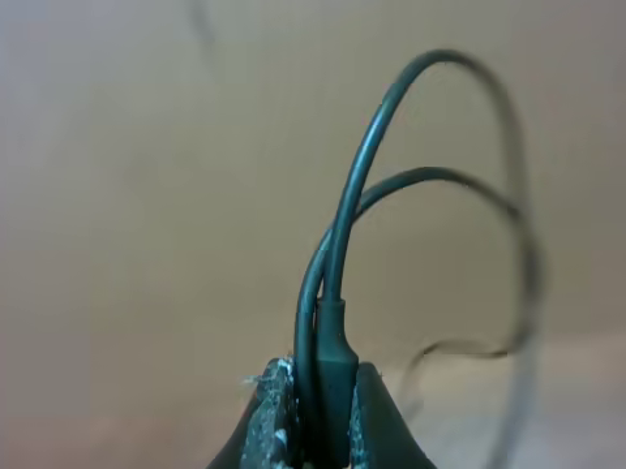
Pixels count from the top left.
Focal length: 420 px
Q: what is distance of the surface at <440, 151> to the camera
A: Maybe 0.437 m.
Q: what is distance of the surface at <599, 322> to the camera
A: Maybe 0.584 m.
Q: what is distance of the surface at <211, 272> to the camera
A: Maybe 0.557 m.
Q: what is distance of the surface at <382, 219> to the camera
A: Maybe 0.494 m.
